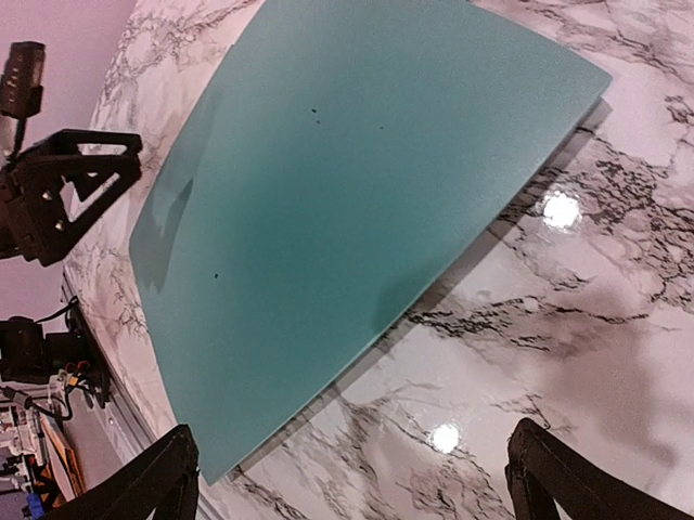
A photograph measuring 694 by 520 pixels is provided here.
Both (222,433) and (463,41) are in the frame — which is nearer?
(463,41)

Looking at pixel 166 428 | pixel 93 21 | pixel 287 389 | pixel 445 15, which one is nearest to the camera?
pixel 445 15

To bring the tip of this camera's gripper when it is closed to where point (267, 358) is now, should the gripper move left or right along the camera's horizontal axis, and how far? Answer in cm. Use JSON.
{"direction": "left", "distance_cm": 4.3}

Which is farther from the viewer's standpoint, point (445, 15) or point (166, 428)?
point (166, 428)

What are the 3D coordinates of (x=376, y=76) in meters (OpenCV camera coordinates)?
(0.013, -0.083, 0.155)

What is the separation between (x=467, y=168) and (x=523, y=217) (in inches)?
1.14

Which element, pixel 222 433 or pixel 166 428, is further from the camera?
pixel 166 428

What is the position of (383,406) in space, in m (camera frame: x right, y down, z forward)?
(0.016, 0.068, 0.159)

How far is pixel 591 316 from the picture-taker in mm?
113

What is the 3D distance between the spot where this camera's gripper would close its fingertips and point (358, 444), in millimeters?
82

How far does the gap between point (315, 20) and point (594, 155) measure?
0.557 feet

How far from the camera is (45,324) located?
562 millimetres

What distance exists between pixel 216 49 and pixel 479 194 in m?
0.255

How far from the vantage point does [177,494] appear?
0.258 ft

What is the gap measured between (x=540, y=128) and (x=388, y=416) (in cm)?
13.5

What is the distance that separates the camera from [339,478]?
0.170 meters

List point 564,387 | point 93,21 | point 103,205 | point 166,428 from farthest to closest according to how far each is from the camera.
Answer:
point 93,21
point 166,428
point 103,205
point 564,387

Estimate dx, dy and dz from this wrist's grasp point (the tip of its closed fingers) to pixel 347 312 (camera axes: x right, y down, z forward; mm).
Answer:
(-2, -30, 59)

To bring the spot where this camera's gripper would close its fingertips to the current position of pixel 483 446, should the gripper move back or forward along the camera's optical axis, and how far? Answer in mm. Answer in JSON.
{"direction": "forward", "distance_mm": 39}

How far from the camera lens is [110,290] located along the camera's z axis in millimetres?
354

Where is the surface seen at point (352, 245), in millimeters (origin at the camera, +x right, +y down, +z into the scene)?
(2, -5, 154)

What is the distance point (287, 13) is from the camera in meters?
0.205

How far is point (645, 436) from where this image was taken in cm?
9.5

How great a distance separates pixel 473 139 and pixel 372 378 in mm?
111

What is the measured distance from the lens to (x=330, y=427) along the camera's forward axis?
17.5 cm

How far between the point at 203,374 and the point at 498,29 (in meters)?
0.253

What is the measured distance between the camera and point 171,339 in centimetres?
25.3
